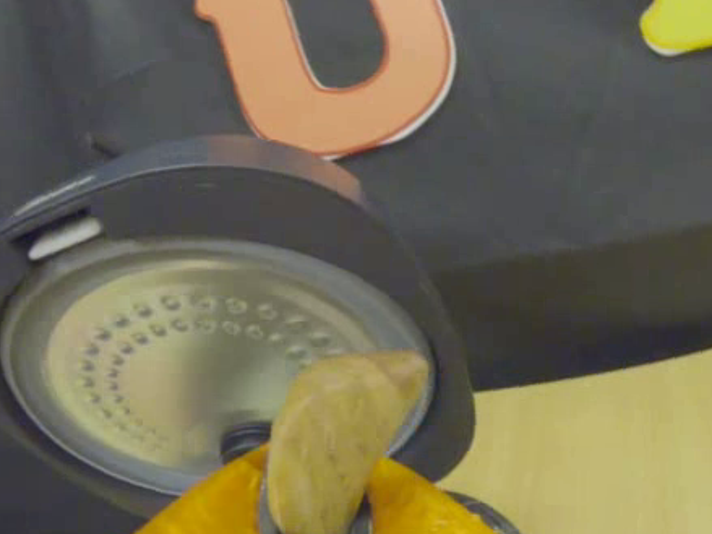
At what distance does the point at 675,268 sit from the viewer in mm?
515

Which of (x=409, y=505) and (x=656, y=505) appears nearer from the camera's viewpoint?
(x=409, y=505)

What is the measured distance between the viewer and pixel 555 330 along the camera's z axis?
63.2cm

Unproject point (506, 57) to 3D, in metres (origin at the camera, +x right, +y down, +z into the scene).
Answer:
(0.160, -0.241, 0.498)

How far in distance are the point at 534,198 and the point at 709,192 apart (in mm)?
195

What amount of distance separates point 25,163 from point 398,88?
1.916 feet

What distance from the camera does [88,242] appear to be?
11.9cm

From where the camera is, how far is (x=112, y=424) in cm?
16.6

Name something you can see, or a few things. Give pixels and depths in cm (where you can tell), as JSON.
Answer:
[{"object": "lid", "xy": [206, 359]}, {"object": "spoon", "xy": [328, 448], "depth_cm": 10.0}]

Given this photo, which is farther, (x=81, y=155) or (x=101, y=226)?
(x=81, y=155)

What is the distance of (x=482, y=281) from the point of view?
636 millimetres

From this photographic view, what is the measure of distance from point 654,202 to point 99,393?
528mm

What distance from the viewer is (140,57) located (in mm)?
691

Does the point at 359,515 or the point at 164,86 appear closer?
the point at 359,515

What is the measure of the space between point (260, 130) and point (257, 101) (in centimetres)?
4.5

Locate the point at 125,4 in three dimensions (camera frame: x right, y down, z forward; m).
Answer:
(-0.338, -0.453, 0.665)

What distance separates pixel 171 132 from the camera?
2.360 ft

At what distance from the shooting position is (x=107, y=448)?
17.0cm
